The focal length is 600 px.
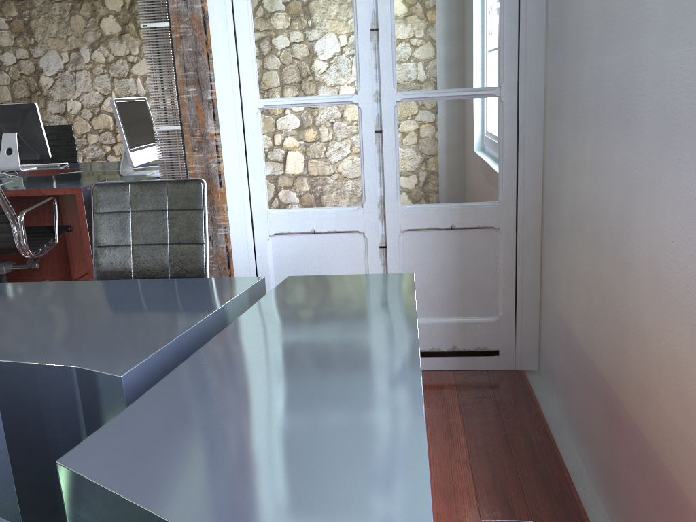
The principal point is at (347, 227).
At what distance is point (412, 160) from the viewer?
95.0 inches

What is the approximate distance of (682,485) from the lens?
124 centimetres

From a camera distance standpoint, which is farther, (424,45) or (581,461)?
(424,45)

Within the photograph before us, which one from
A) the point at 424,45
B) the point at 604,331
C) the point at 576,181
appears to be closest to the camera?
the point at 604,331

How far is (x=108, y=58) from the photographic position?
5371 mm

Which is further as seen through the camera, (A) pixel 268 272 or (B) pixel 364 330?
(A) pixel 268 272

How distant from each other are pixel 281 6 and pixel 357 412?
175 centimetres

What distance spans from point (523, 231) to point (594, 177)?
0.70 meters

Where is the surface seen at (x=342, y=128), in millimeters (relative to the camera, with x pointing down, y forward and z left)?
(-397, 2405, 23)

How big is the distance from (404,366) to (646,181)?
70 centimetres

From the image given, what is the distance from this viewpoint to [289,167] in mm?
2460

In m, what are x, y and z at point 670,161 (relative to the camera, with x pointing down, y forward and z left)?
(-0.14, 1.24, -0.67)

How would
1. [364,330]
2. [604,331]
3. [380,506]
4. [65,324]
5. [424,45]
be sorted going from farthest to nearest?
[424,45] > [604,331] > [65,324] > [364,330] > [380,506]

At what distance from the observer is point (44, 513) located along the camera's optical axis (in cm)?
142

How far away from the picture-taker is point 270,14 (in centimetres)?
233

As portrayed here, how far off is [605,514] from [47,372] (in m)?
1.54

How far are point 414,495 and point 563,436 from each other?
148cm

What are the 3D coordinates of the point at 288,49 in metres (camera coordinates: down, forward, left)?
(-0.69, 2.35, 0.23)

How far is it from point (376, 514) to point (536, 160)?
5.99ft

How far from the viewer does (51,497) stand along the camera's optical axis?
55.3 inches

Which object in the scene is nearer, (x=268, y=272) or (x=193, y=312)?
(x=193, y=312)

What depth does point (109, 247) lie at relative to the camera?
2198 millimetres

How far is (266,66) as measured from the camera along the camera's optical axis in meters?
2.37
